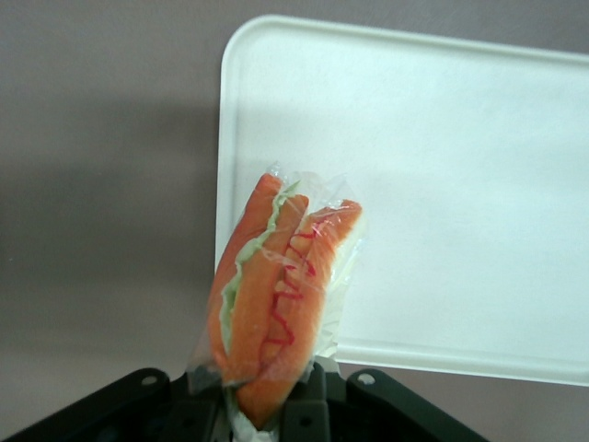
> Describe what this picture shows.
A black gripper holds a plastic-wrapped hot dog style sandwich near an empty white tray on a grey surface.
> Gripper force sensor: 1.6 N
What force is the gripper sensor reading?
1.6 N
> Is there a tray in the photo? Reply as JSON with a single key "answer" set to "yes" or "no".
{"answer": "yes"}
> At what distance from the camera does the spot at pixel column 500, row 298 appear? I need it in cm. Round it. Say it as you would aloud.
Thirty-one centimetres.
> Where along the depth axis is the tray at pixel column 442, row 184, counting from the camera? I need it in cm. Round it. Say it as you would aloud.
Twenty-seven centimetres.
> If I'm looking through this camera, how far away is the wrapped sandwich at pixel column 276, row 295? I need it in cm. Round it. Say it as you would aloud.
Twelve centimetres.
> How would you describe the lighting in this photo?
Dim and uneven, with soft shadows
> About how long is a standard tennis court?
A standard tennis court is about 23.8 metres long.
